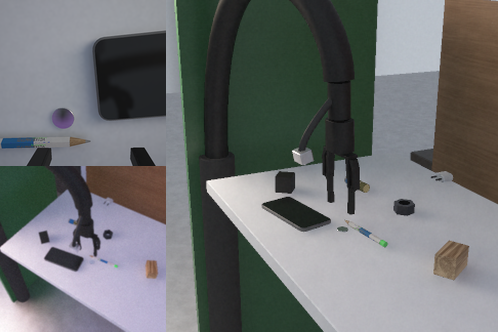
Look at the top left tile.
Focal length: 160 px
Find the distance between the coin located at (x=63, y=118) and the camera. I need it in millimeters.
roughly 152 mm
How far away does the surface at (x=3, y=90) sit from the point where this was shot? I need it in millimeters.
roughly 153 mm
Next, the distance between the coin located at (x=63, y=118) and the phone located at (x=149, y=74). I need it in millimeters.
roughly 89 mm
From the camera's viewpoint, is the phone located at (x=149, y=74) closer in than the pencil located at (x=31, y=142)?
yes
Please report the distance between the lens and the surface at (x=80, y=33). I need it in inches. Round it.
roughly 5 in
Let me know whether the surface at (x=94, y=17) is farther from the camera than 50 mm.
yes
